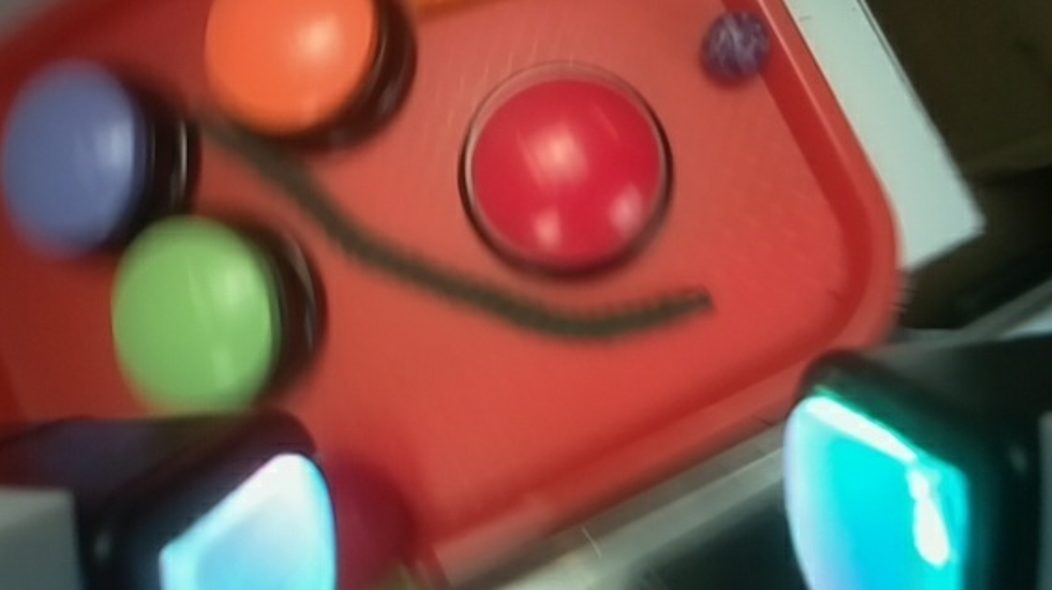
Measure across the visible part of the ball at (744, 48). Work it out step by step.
True span ≈ 2.6 cm
Edges: (701, 48), (768, 48)
Apparent span = 768 - 701 = 67 px
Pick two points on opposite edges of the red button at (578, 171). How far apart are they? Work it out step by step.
True span ≈ 8.1 cm
Edges: (464, 171), (669, 171)
Apparent span = 669 - 464 = 205 px
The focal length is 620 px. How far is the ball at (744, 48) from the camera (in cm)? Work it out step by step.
Distance from the camera = focal length · true span / apparent span = 620 · 2.6 / 67 = 24.1 cm
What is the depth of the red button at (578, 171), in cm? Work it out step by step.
Distance from the camera = focal length · true span / apparent span = 620 · 8.1 / 205 = 24.5 cm
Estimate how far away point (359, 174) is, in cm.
27.1
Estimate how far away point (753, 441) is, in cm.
24.9
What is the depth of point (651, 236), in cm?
25.3
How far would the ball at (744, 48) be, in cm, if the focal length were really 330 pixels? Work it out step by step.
Distance from the camera = focal length · true span / apparent span = 330 · 2.6 / 67 = 12.8 cm
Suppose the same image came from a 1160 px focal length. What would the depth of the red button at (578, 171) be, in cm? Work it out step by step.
Distance from the camera = focal length · true span / apparent span = 1160 · 8.1 / 205 = 45.8 cm
